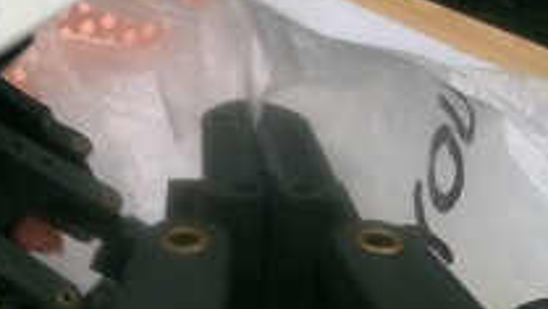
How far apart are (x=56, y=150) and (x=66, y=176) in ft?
0.045

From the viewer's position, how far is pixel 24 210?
0.179m

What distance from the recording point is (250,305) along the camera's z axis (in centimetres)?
8.1

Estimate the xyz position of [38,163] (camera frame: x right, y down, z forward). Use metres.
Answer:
(-0.073, 0.003, 0.170)

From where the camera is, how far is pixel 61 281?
0.484 feet

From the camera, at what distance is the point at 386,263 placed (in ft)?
0.230

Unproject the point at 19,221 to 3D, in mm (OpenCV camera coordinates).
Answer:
(-85, 22, 182)

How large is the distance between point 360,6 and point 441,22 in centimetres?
6.8

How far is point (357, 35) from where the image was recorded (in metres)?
0.429

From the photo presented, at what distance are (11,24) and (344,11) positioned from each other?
372mm

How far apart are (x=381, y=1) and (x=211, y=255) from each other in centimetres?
46.7

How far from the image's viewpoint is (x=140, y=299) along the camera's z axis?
2.39 inches

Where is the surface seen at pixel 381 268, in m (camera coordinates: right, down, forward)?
(0.012, 0.013, 0.069)

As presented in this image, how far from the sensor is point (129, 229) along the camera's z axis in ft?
0.593

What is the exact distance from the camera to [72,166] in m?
0.182

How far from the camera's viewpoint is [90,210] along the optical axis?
0.178 metres
